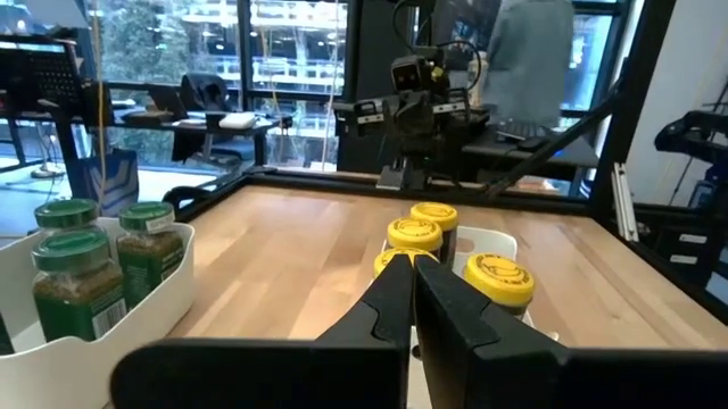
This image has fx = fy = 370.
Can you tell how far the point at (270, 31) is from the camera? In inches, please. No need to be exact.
The depth is 131 inches.

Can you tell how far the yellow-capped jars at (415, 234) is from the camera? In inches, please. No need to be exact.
The depth is 12 inches.

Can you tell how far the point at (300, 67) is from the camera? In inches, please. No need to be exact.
The depth is 133 inches.

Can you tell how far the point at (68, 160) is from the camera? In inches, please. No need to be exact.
The depth is 95 inches.

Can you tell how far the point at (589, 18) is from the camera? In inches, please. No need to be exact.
The depth is 128 inches.

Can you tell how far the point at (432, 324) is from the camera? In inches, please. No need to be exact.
The depth is 3 inches.

